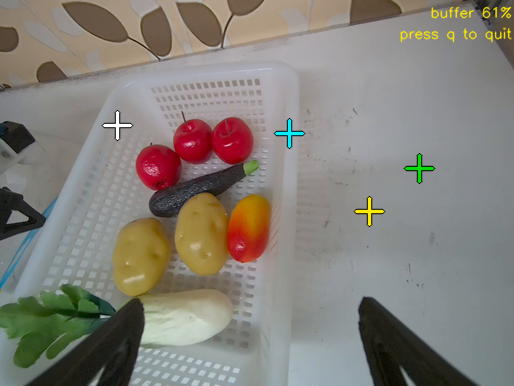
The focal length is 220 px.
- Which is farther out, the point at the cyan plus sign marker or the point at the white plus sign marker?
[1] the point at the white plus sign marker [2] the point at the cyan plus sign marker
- 1
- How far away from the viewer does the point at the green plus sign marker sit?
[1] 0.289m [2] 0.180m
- 1
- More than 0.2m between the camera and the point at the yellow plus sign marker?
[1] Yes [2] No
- 1
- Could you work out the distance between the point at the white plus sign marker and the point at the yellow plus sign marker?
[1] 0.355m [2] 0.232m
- 1
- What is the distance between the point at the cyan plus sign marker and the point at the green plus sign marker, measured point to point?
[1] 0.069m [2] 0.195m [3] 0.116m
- 2
